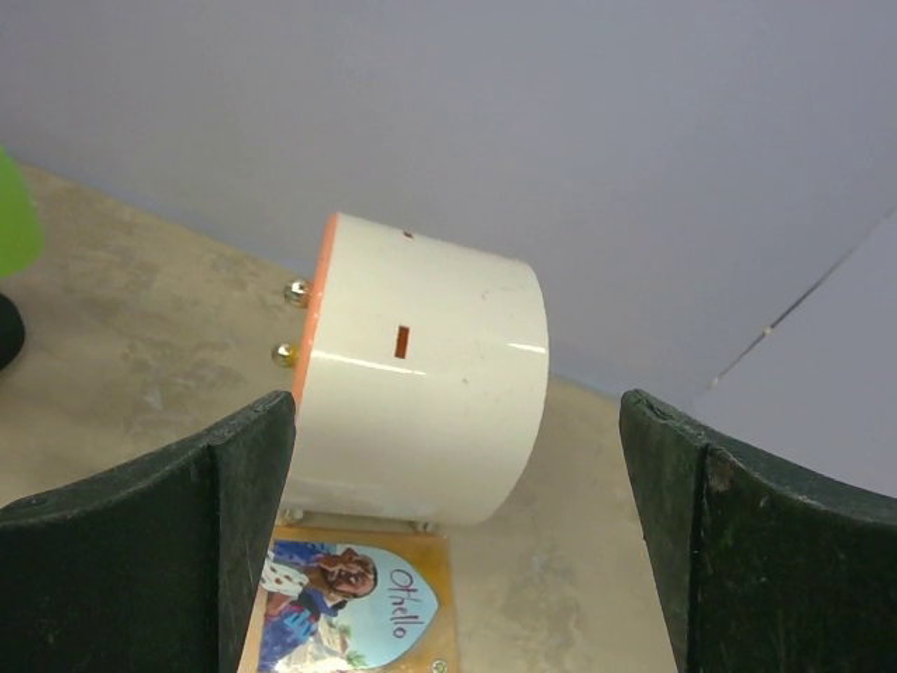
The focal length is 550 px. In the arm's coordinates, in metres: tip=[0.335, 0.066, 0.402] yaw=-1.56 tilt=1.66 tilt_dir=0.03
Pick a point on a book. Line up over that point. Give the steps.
Book: at (351, 599)
Where the gripper would land: below the image
Offset right in the image ≈ 0.019 m
Offset up in the image ≈ 0.078 m
Image right, in the arm's axes = (cos(yaw), sin(yaw)) = (cos(-1.56), sin(-1.56)) = (0.011, -1.000)
Image up, in the arm's axes = (-sin(yaw), cos(yaw)) = (1.000, 0.011)
Move = offset right * image right + offset up * image up = 0.019 * (0.011, -1.000) + 0.078 * (1.000, 0.011) = (0.078, -0.018) m
New position = tip + move = (0.335, 0.066) + (0.078, -0.018) = (0.413, 0.048) m
Distance to move = sqrt(0.078^2 + (-0.018)^2) = 0.080 m
Already lined up (within 0.02 m)? 0.080 >= 0.02, so no
